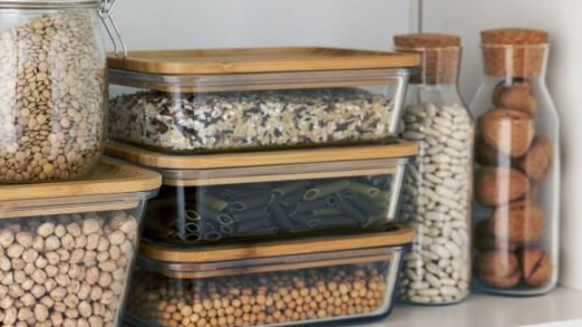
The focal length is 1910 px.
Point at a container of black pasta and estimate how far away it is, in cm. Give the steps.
Location: (269, 191)
Edge pixels: (151, 202), (401, 182)
Span in pixels = sqrt((401 - 151)**2 + (202 - 182)**2) = 251 px
Physical span ~ 16.4 cm
Depth = focal length * physical span / span in pixels = 1910 * 16.4 / 251 = 124.8 cm
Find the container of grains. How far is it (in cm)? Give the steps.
Location: (254, 97)
Edge pixels: (108, 104), (405, 90)
Span in pixels = sqrt((405 - 108)**2 + (104 - 90)**2) = 297 px
Physical span ~ 19.5 cm
Depth = focal length * physical span / span in pixels = 1910 * 19.5 / 297 = 125.4 cm
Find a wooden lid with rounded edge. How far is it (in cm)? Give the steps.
Location: (277, 246)
Edge pixels: (142, 255), (411, 237)
Span in pixels = sqrt((411 - 142)**2 + (255 - 237)**2) = 270 px
Physical span ~ 17.6 cm
Depth = focal length * physical span / span in pixels = 1910 * 17.6 / 270 = 124.5 cm
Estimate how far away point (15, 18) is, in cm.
117.0
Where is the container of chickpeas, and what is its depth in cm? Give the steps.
Location: (267, 282)
Edge pixels: (129, 298), (397, 269)
Span in pixels = sqrt((397 - 129)**2 + (298 - 269)**2) = 270 px
Physical span ~ 17.5 cm
Depth = focal length * physical span / span in pixels = 1910 * 17.5 / 270 = 123.8 cm
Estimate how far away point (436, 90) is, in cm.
132.4
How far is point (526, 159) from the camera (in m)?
1.342
